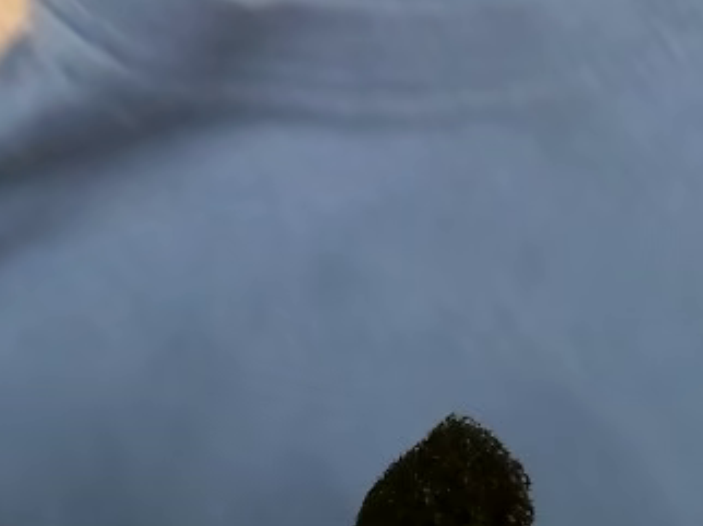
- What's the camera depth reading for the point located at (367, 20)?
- 5.1 inches from the camera.
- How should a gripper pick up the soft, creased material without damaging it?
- Pinch a loose fold gently and lift slowly so it doesn't snag or stretch.
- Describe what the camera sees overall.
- Most of the view is filled by a smooth, slightly blurry surface that looks like fabric, with soft folds and shadows towards the top. A dark, rough-textured shape with a rounded tip pokes up from the bottom edge, and there is a small patch of a warmer, lighter tone in the top left corner.
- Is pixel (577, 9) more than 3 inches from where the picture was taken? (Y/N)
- Y
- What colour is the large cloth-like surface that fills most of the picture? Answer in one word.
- Blue
